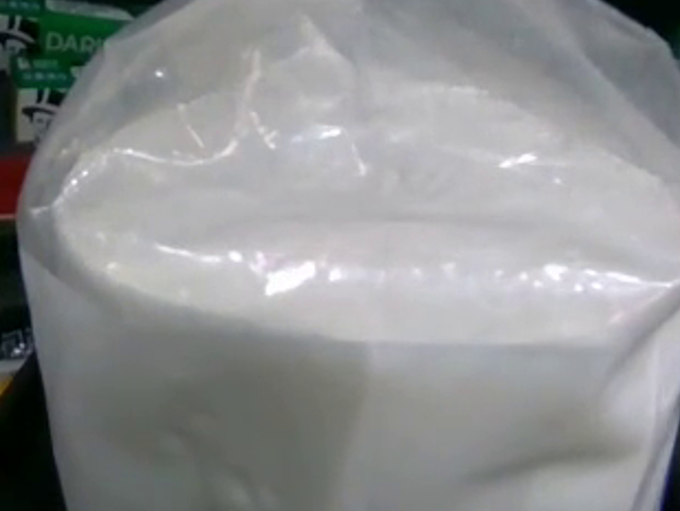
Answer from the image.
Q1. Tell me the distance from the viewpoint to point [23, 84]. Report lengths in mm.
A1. 386 mm

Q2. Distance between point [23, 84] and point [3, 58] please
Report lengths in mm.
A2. 32 mm

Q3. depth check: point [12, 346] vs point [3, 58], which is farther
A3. Point [12, 346]

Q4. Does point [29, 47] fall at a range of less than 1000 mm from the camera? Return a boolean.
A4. True

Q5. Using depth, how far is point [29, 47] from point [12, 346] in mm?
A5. 349 mm

